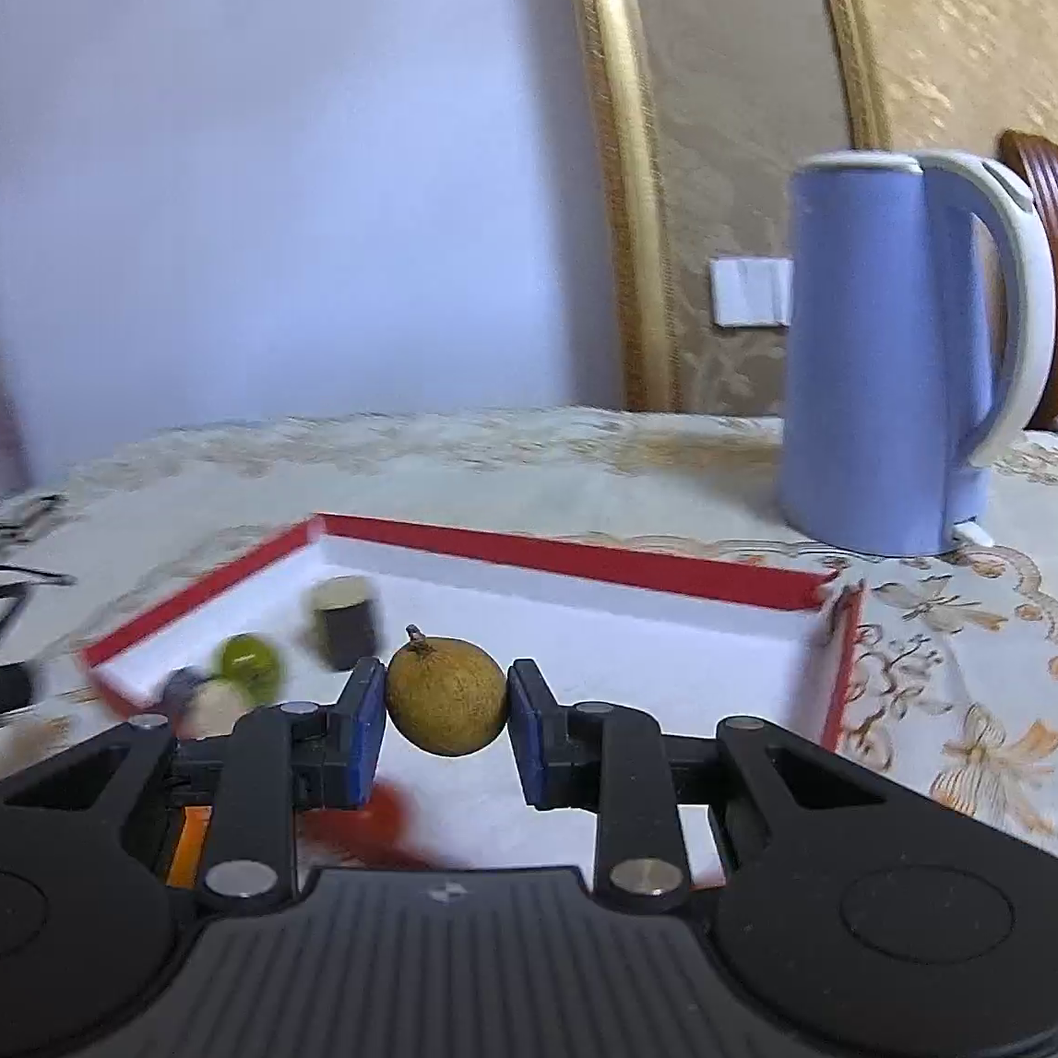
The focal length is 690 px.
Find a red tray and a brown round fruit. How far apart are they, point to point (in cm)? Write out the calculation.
Red tray: pixel (574, 556), depth ≈ 34.2 cm
Brown round fruit: pixel (446, 696), depth ≈ 12.4 cm
Difference in the image plane ≈ 6.5 cm
Depth difference = 34.2 − 12.4 = 21.8 cm
Straight-line distance = √(difference in the image plane² + depth difference²) = √(6.5² + 21.8²) = 22.7 cm
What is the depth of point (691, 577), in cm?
30.9
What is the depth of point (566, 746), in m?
0.097
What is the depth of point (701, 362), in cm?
86.9
